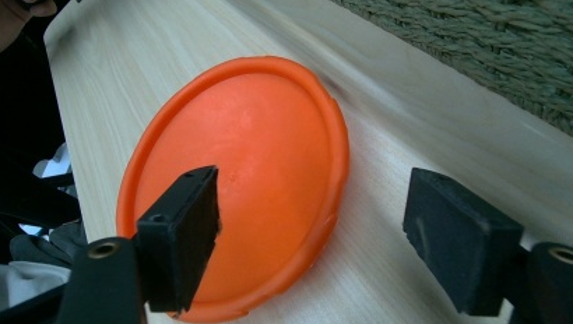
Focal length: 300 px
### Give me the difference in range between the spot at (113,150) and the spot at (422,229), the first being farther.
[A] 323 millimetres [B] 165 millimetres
[B] 165 millimetres

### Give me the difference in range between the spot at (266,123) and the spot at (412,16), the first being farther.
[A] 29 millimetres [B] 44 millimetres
[A] 29 millimetres

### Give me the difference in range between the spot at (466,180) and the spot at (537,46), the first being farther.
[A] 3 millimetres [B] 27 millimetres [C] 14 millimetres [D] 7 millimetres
[B] 27 millimetres

